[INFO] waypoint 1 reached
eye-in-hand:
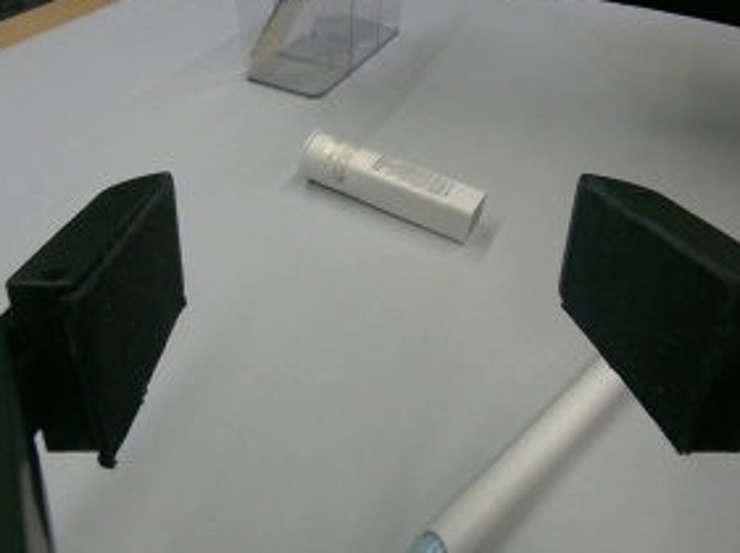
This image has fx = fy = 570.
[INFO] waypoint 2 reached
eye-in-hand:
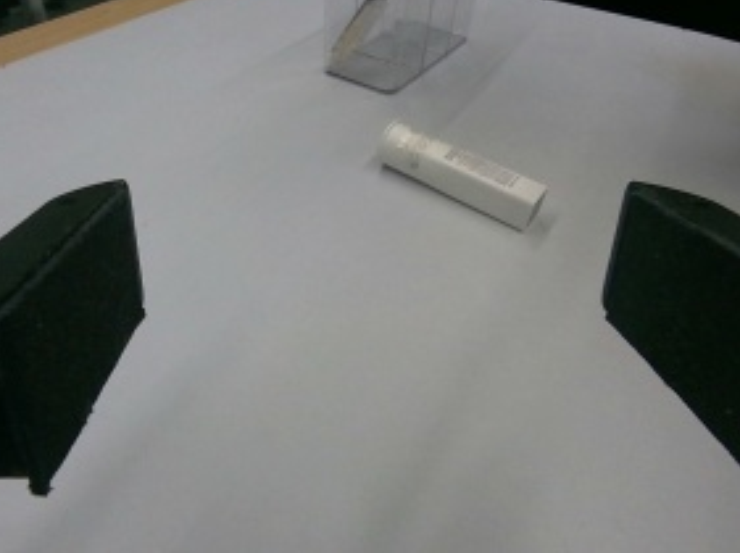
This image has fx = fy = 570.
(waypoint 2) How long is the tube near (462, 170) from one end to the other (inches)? 4 inches.
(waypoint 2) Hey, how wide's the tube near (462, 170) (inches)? 1 inch.
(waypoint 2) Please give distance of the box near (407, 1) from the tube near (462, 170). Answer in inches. 5 inches.
